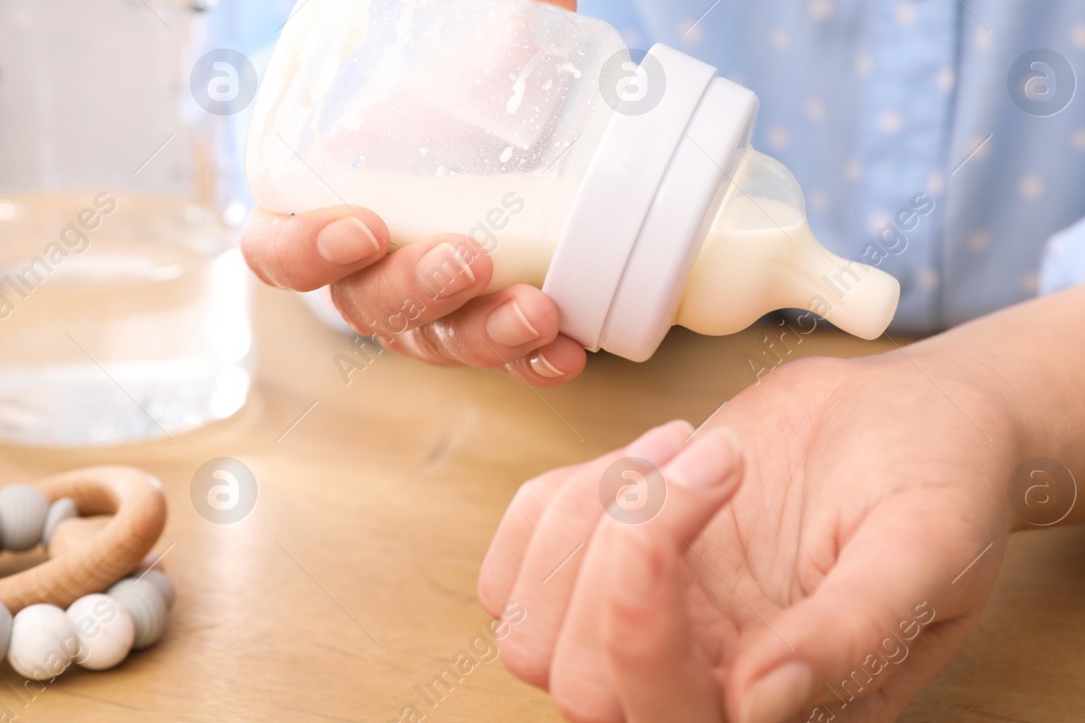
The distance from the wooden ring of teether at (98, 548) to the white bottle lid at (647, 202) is 14.8 centimeters.
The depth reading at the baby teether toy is 47.9 centimeters.
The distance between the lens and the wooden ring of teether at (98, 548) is 48.2 centimeters.
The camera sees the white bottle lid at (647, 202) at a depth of 42.5 centimeters.
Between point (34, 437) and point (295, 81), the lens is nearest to point (295, 81).
